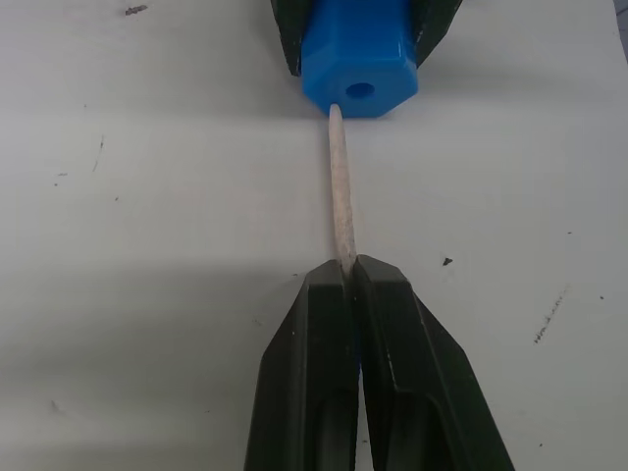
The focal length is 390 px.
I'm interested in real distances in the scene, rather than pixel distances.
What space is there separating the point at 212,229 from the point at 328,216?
0.03 meters

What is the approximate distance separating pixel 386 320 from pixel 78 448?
80mm

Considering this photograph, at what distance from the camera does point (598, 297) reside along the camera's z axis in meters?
0.11

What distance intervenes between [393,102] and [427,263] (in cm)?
4.6

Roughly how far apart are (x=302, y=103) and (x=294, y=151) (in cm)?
1.6

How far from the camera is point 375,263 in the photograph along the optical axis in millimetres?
92

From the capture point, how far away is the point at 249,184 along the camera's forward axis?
0.363 ft

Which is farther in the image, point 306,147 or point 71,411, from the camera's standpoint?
point 306,147

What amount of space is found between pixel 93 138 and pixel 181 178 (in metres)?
0.03

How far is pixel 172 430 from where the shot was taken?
0.09m

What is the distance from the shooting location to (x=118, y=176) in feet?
0.36

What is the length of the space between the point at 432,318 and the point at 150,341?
0.226 ft

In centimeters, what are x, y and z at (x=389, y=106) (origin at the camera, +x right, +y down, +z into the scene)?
(2.1, -3.6, 11.0)

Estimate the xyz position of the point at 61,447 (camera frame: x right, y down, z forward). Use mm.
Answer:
(-60, 51, 90)

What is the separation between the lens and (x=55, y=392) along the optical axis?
9.3 cm

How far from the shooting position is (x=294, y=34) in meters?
0.10

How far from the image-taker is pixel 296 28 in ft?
0.33

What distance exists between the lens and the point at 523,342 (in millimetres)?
107

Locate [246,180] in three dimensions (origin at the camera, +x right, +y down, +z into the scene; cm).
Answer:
(-1.9, -1.5, 11.1)
